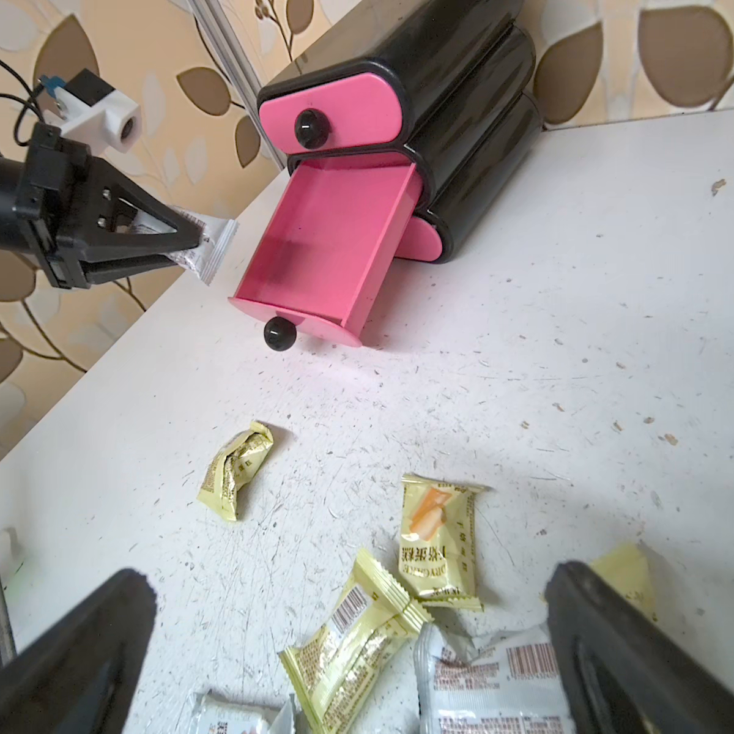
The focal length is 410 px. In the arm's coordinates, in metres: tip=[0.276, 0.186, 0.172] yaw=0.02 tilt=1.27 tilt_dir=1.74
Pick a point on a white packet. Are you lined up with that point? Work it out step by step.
White packet: pixel (489, 681)
Going straight down, the gripper lands at: (476, 696)
Offset right in the picture ≈ 0.006 m
Offset up in the picture ≈ 0.005 m
Picture right, in the arm's axes = (cos(yaw), sin(yaw)) = (cos(0.02), sin(0.02)) = (1.000, 0.020)
Picture up, in the arm's axes = (-sin(yaw), cos(yaw)) = (-0.020, 1.000)
Move = offset right * picture right + offset up * picture up = 0.006 * (1.000, 0.020) + 0.005 * (-0.020, 1.000) = (0.006, 0.005) m
Goal = tip + move = (0.276, 0.186) + (0.006, 0.005) = (0.282, 0.191) m
Distance to move = sqrt(0.006^2 + 0.005^2) = 0.008 m
Lined up (within 0.02 m)? 0.008 < 0.02, so yes
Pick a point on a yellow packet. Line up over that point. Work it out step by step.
Yellow packet: pixel (436, 567)
Going straight down, the gripper lands at: (476, 696)
Offset right in the picture ≈ -0.010 m
Offset up in the picture ≈ 0.054 m
Picture right, in the arm's axes = (cos(yaw), sin(yaw)) = (cos(0.02), sin(0.02)) = (1.000, 0.020)
Picture up, in the arm's axes = (-sin(yaw), cos(yaw)) = (-0.020, 1.000)
Move = offset right * picture right + offset up * picture up = -0.010 * (1.000, 0.020) + 0.054 * (-0.020, 1.000) = (-0.011, 0.054) m
Goal = tip + move = (0.276, 0.186) + (-0.011, 0.054) = (0.265, 0.240) m
Distance to move = sqrt((-0.011)^2 + 0.054^2) = 0.055 m
Already lined up (within 0.02 m)? 0.055 >= 0.02, so no
